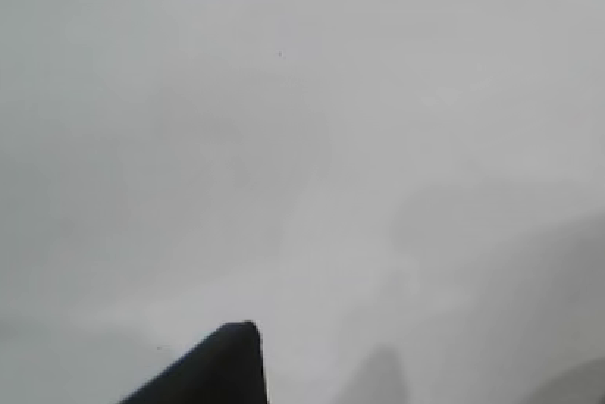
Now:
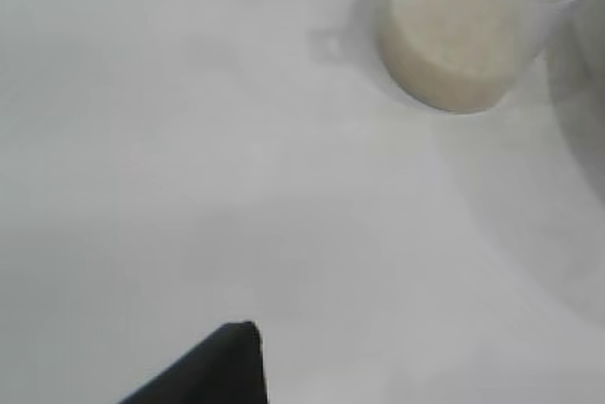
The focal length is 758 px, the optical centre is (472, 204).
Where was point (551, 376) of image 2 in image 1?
out of view
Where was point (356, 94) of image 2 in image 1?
out of view
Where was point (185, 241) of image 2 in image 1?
out of view
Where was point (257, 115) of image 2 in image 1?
out of view
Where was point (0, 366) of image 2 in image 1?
out of view
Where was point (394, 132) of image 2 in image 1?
out of view
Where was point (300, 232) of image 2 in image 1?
out of view
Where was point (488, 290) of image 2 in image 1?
out of view
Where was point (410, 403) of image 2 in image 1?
out of view
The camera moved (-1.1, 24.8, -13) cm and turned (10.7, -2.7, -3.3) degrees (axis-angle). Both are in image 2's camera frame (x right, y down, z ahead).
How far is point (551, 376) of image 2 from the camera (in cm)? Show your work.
Match in image 1: out of view, so can't triangulate
Depth ≈ 26.9 cm
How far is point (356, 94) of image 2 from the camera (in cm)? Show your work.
Match in image 1: out of view, so can't triangulate
Depth ≈ 29.2 cm
